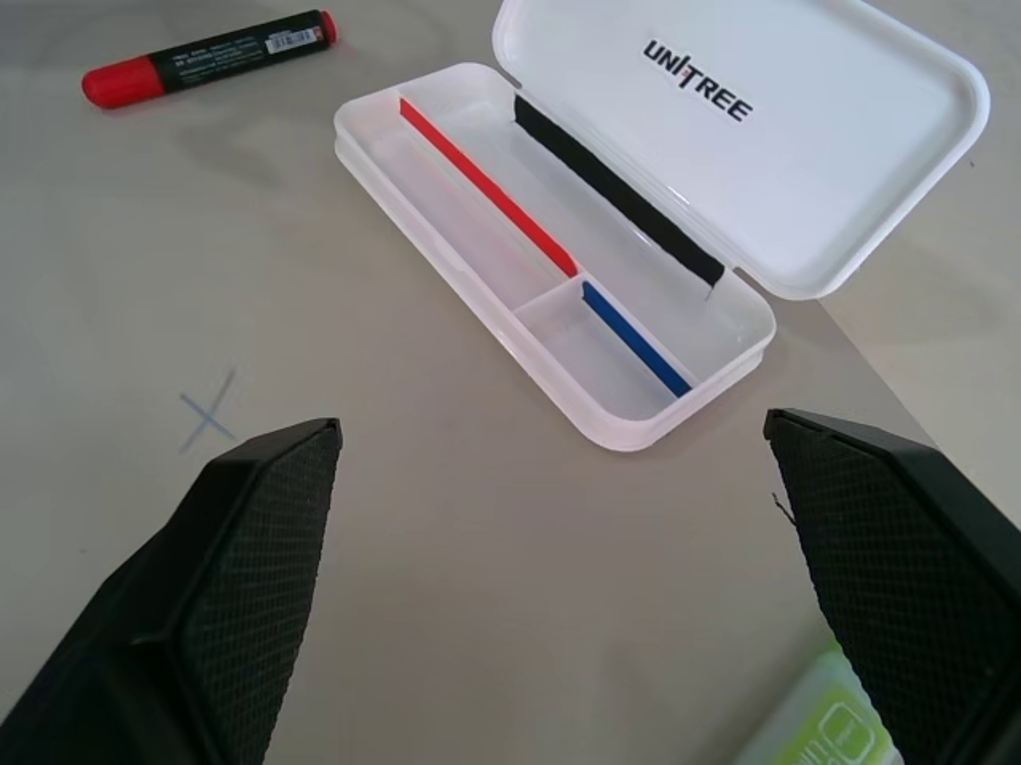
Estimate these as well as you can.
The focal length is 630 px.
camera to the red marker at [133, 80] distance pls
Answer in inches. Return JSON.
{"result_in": 11.8}
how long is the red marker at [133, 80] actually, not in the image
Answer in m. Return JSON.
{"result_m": 0.127}
